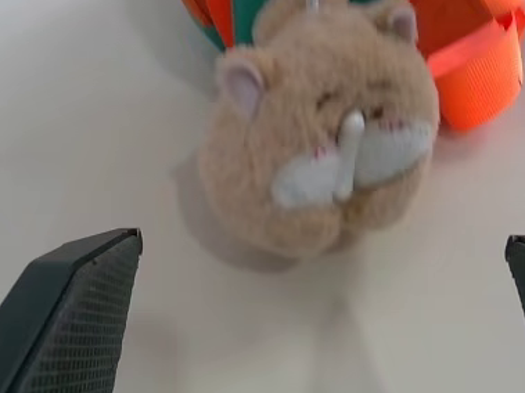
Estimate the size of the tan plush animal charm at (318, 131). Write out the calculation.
True span ≈ 7.2 cm
Opposite edges: (287, 258), (351, 3)
Span in the image = √((351 - 287)² + (258 - 3)²) = 263 px
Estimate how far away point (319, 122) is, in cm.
13.6
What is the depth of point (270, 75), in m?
0.14
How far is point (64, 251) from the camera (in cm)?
8.7
